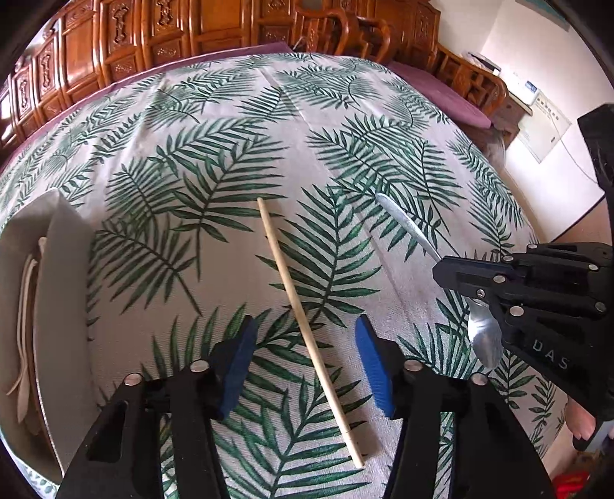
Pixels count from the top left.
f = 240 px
From the lens, the spot at pixel (362, 387) is about 12.2 centimeters away.
The range from the camera to the spot at pixel (347, 319) is 14.0 centimeters.
Looking through the camera, the spot at pixel (362, 175) is about 19.7 centimeters away.
The spot at pixel (226, 73) appears at a camera distance of 28.4 centimeters.
In this photo, of the spot at pixel (430, 170) and the spot at pixel (254, 184), the more distant one is the spot at pixel (430, 170).
As far as I can tell, the spot at pixel (495, 305) is 8.7 centimeters from the camera.
